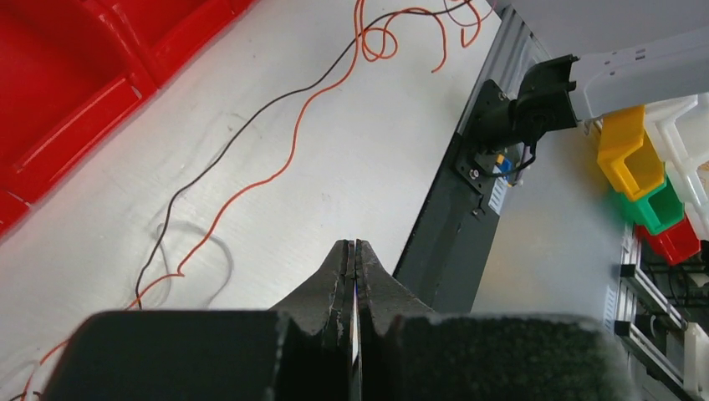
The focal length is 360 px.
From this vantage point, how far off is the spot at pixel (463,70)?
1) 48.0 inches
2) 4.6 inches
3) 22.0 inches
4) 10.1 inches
3)
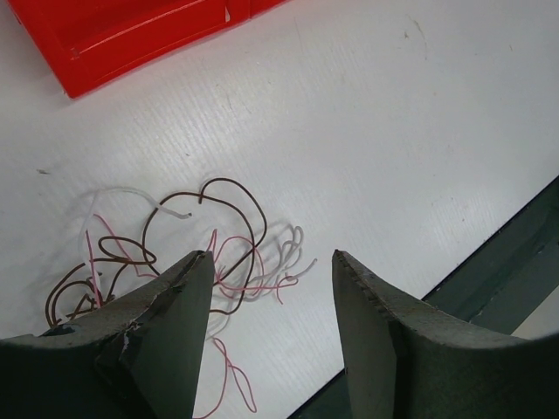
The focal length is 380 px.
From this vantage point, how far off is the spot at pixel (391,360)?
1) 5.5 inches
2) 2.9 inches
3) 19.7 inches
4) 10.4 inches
2)
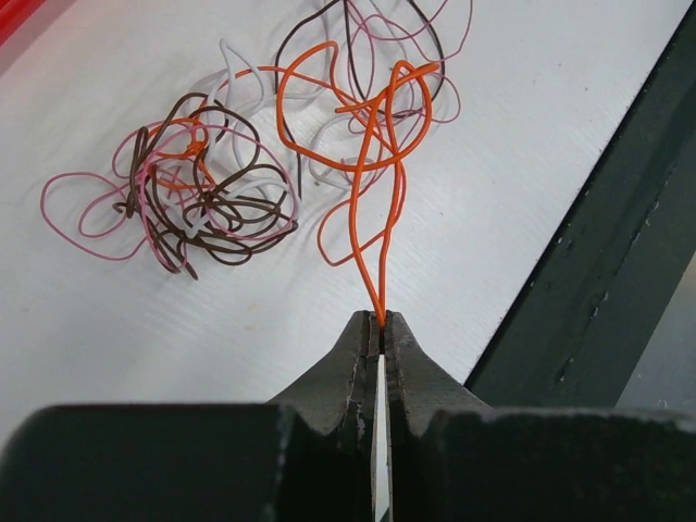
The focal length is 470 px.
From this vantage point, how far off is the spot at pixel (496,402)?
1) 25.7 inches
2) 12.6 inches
2)
